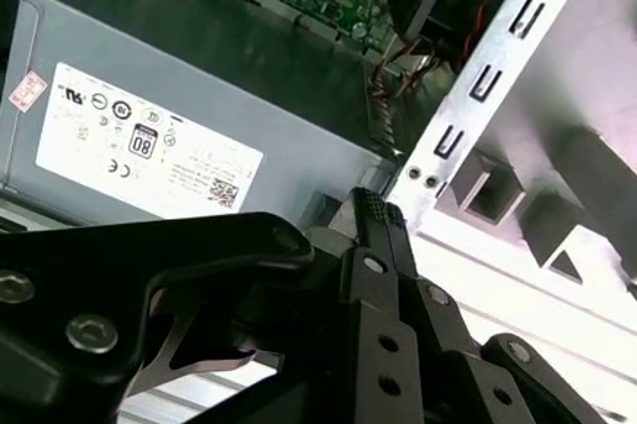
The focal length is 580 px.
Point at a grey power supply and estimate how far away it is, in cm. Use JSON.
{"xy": [161, 98], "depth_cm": 20.5}
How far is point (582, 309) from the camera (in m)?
0.44
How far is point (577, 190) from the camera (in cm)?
33.7
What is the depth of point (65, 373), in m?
0.07
